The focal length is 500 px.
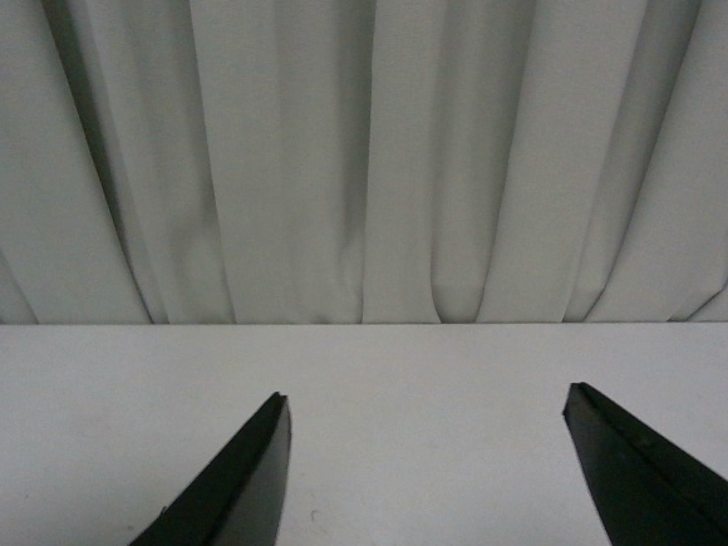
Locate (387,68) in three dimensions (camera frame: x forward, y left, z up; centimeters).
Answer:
(39.1, -1.8, 15.9)

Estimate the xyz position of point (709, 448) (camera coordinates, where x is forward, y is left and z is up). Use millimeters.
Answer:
(411, -291, -148)

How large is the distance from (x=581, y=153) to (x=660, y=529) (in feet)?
1.329

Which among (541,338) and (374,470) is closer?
(374,470)

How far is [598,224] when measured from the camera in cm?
48.5

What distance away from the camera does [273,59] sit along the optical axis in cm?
39.5

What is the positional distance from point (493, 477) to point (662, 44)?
1.219ft

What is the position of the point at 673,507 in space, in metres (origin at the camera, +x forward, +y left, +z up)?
(0.068, -0.043, -0.033)

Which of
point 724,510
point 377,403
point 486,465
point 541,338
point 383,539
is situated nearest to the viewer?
point 724,510

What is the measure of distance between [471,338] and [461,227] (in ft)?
0.419

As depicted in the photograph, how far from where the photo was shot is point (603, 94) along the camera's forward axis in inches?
15.63

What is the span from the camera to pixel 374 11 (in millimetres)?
396

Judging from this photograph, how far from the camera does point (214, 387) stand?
0.479m

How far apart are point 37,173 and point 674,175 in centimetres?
57.0

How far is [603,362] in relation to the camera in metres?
0.507

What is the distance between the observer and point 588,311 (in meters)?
0.553

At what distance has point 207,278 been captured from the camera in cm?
53.7

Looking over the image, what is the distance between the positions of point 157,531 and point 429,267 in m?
0.456

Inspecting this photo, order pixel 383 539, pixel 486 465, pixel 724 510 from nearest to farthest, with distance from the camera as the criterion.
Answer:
pixel 724 510
pixel 383 539
pixel 486 465

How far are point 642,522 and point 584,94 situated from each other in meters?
0.392

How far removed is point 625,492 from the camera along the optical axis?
0.259 feet

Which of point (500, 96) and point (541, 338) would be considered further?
point (541, 338)
